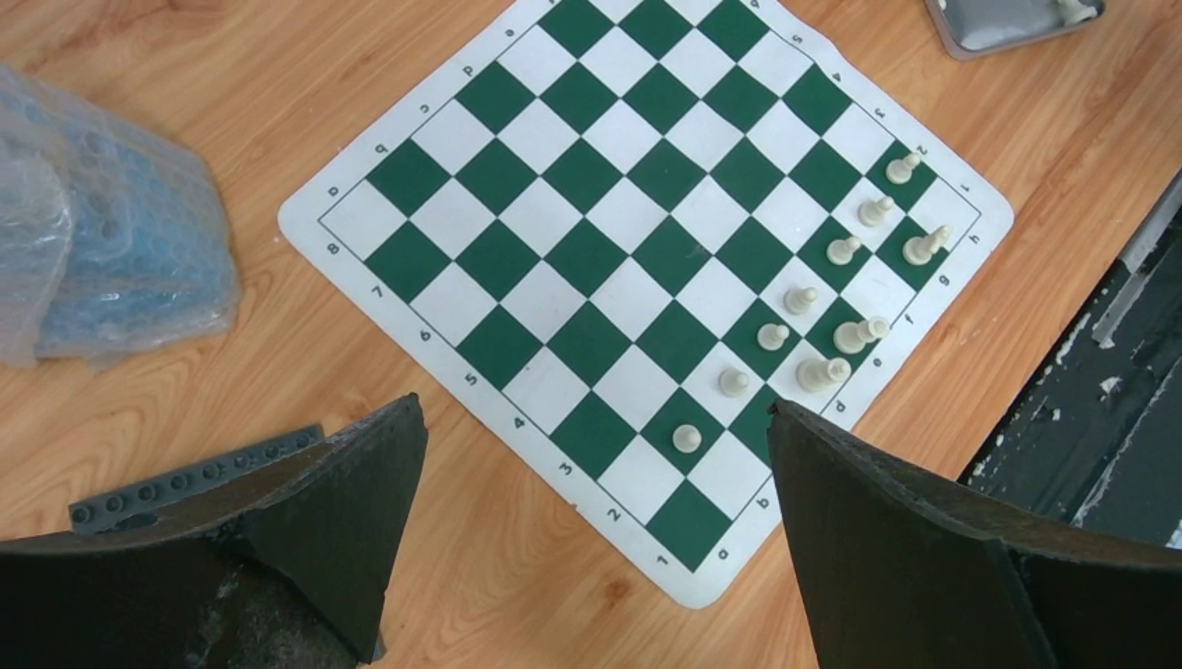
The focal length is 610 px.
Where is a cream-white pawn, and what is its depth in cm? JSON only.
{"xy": [818, 372], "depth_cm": 34.8}
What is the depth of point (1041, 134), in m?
0.408
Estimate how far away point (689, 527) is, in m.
0.341
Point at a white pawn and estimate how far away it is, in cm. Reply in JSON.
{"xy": [863, 333], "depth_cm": 34.1}
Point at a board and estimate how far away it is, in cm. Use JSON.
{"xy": [572, 216], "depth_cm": 36.6}
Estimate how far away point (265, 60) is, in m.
0.366
